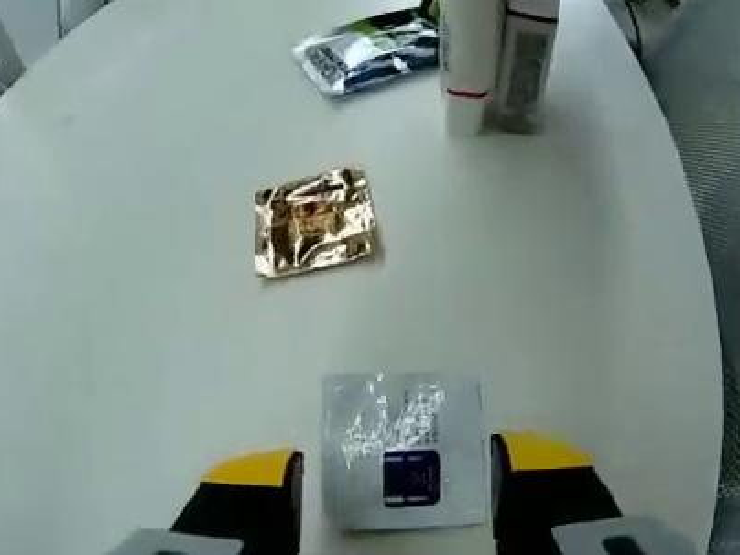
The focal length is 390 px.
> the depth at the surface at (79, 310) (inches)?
7.5
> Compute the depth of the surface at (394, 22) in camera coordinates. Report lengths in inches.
12.1
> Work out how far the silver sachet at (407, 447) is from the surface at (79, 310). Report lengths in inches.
8.1
